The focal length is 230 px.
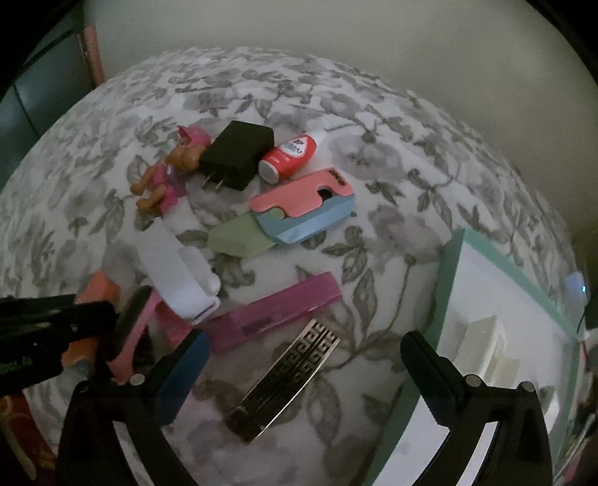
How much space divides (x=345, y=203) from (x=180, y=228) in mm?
118

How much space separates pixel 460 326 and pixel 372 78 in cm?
41.1

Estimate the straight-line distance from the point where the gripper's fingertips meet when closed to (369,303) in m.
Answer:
0.044

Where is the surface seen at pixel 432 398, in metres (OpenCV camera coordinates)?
(0.051, 0.054, 0.069)

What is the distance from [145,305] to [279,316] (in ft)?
0.245

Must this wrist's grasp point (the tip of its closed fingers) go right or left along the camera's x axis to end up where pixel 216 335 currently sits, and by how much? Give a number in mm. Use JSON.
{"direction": "left", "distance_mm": 49}

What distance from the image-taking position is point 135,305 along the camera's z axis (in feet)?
0.311

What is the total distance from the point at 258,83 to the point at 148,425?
36.6 cm

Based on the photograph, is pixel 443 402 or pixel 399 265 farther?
pixel 399 265

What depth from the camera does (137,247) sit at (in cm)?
9.2

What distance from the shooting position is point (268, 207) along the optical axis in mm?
140

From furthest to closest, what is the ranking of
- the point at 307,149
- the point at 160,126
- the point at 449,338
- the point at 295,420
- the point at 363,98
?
the point at 363,98 > the point at 160,126 > the point at 307,149 > the point at 449,338 > the point at 295,420

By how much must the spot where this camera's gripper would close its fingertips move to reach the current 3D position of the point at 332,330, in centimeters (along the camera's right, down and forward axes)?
(1.6, 0.4, 0.4)

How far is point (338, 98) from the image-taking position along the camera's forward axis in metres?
0.241

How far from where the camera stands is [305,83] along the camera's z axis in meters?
0.256

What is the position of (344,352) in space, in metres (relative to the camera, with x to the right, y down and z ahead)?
(0.025, 0.053, 0.128)

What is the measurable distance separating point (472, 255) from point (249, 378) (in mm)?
187

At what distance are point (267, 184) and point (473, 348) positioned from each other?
19.0cm

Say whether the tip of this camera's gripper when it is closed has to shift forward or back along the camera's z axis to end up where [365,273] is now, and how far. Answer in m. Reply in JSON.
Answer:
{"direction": "forward", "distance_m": 0.020}

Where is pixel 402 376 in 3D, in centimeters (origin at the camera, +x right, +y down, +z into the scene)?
(6.3, 7.2, 12.4)

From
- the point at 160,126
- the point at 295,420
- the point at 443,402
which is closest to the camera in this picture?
the point at 443,402

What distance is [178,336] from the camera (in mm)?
108

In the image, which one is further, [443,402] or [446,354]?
[446,354]

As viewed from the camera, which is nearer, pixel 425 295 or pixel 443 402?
pixel 443 402

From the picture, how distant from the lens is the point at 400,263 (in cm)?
15.6

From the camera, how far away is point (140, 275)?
0.131 metres

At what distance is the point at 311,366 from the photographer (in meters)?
0.111
